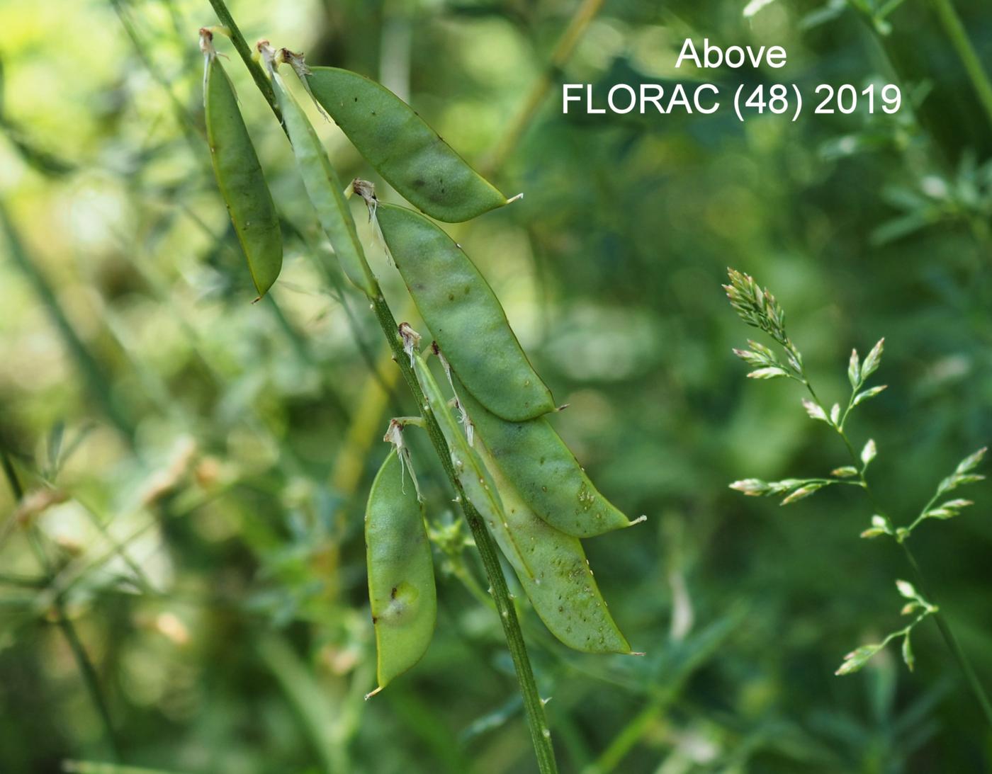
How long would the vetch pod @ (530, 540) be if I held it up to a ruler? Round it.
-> 3 cm
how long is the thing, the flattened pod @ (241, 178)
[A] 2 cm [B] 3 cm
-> [A] 2 cm
